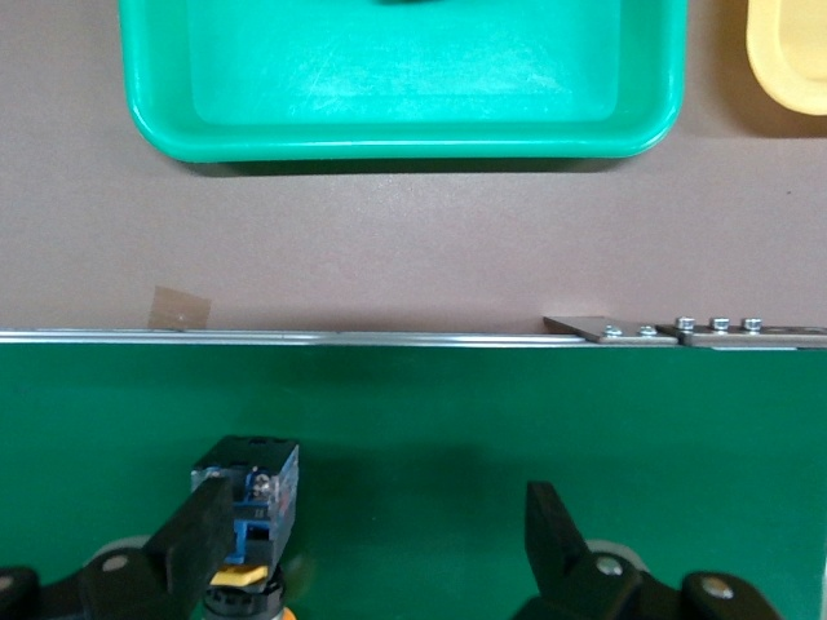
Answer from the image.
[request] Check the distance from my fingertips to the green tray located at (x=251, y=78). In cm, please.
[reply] 20.5 centimetres.
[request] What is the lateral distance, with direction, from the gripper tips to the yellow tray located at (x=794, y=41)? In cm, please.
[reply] Approximately 20.0 centimetres to the right.
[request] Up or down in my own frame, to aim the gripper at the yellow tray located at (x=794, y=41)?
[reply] Move up.
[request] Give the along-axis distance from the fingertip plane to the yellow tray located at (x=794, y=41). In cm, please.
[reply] Around 10.4 centimetres forward.
